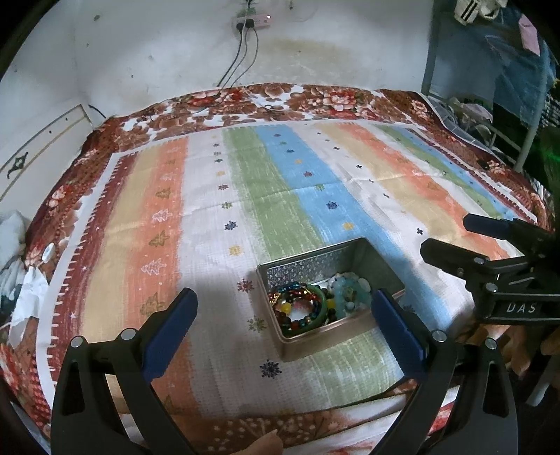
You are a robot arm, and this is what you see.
What's the distance from my viewpoint to the point at (x=405, y=85)?
[A] 41 in
[B] 23 in
[A] 41 in
Camera-to-point at (x=233, y=370) range?
[A] 5 in
[B] 3 in
[C] 8 in
[C] 8 in
Which is more close to camera, the point at (x=186, y=390) or the point at (x=134, y=343)?
[A] the point at (x=134, y=343)
[B] the point at (x=186, y=390)
[A] the point at (x=134, y=343)
distance from camera to the point at (x=350, y=116)?
[A] 34 in
[B] 53 in
[A] 34 in
distance camera the point at (x=381, y=225)
[A] 8 in
[B] 25 in
[C] 42 in
[D] 14 in
[D] 14 in
How much distance separates the camera from the point at (x=287, y=347)?
[A] 4 in
[B] 7 in
[B] 7 in
